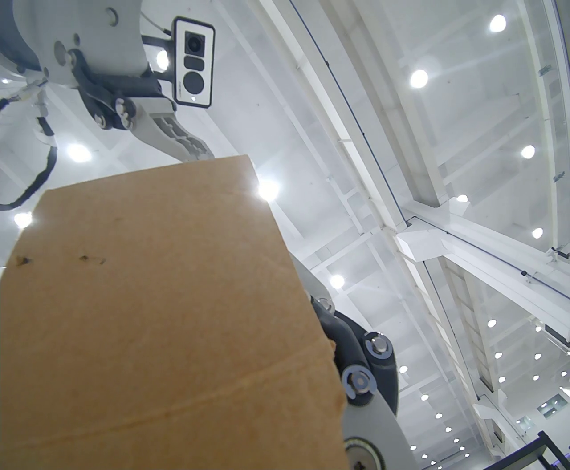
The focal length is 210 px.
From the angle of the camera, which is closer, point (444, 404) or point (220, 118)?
point (220, 118)

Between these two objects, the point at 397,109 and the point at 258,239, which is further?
the point at 397,109

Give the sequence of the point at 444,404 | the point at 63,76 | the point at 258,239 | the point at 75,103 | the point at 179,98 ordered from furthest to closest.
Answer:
the point at 444,404, the point at 75,103, the point at 179,98, the point at 63,76, the point at 258,239

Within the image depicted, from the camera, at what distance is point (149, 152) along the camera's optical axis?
4416 mm

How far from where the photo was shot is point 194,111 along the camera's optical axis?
435.6cm

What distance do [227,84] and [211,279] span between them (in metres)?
5.423

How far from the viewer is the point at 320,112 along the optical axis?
4404 mm

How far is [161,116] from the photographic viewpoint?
11.3 cm

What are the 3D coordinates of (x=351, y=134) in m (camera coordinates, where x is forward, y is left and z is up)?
(4.084, -1.438, 2.074)

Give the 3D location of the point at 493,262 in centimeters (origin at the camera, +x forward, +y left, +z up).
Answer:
(291.4, -314.9, -31.9)

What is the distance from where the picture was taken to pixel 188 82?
0.181m

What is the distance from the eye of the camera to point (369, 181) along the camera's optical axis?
435.0 cm

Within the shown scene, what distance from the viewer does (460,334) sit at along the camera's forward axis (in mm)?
5058

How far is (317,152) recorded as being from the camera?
476.2 cm

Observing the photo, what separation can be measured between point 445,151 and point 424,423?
7621 mm

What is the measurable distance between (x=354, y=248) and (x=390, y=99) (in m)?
3.201

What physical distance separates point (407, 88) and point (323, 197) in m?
2.548

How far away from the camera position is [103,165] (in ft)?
14.371

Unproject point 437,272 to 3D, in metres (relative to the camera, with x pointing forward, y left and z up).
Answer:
(4.675, -3.602, -0.705)

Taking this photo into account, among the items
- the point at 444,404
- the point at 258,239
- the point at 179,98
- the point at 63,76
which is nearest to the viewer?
the point at 258,239

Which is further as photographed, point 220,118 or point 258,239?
point 220,118

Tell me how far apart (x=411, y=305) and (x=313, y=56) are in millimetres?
5957

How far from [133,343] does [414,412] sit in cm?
864.9
